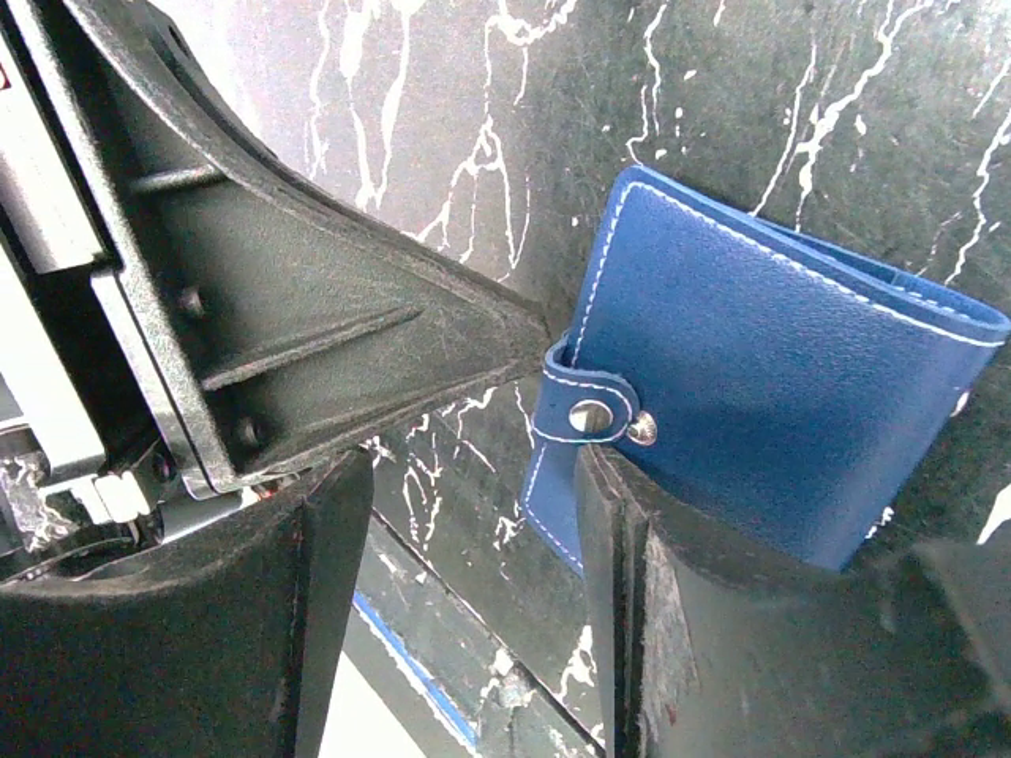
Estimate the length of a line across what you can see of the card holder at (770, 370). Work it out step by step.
True size ≈ 7.5 cm
Edges: (553, 346), (901, 484)
Size in the image = √((901 − 553)² + (484 − 346)²) = 374 px
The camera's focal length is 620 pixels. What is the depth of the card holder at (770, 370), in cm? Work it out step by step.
Distance = focal length × true size / size in the image = 620 × 7.5 / 374 = 12.4 cm
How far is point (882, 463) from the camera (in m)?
0.105
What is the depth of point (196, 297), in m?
0.122
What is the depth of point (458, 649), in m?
0.272
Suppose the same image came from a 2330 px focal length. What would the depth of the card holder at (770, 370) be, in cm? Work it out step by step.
Distance = focal length × true size / size in the image = 2330 × 7.5 / 374 = 46.7 cm
